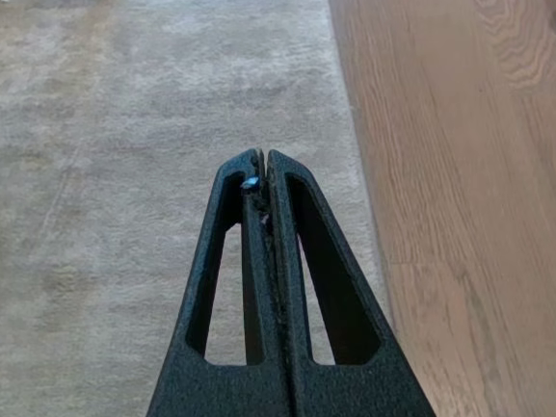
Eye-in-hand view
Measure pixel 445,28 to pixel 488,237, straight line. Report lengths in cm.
46.1 cm

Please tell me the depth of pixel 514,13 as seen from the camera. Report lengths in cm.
120.3 cm

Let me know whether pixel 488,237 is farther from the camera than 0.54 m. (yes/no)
yes

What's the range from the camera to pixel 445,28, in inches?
46.1 in

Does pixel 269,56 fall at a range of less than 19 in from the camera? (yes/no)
no

